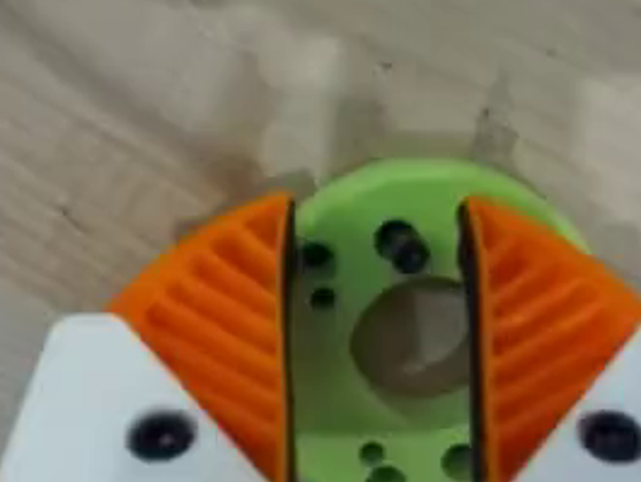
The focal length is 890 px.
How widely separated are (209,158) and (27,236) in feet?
0.163

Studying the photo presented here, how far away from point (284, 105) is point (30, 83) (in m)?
0.061

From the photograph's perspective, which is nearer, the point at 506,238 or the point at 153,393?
the point at 153,393

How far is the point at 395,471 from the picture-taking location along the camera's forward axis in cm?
22.6

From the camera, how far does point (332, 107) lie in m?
0.219

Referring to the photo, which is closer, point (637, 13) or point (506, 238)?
point (506, 238)

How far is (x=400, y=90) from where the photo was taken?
0.218 metres

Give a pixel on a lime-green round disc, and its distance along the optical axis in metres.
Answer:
(402, 328), 0.230 metres

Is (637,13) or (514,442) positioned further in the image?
(637,13)

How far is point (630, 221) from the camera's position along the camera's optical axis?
0.737 ft

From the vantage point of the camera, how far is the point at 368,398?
216 millimetres

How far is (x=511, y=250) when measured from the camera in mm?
189

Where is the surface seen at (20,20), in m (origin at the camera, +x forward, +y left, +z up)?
(0.216, 0.071, 0.053)

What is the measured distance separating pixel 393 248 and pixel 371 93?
4.0 centimetres

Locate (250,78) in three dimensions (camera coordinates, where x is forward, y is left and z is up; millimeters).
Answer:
(218, 17, 40)

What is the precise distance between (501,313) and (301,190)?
0.067 m

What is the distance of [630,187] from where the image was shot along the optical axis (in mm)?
223

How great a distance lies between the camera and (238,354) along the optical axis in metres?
0.172
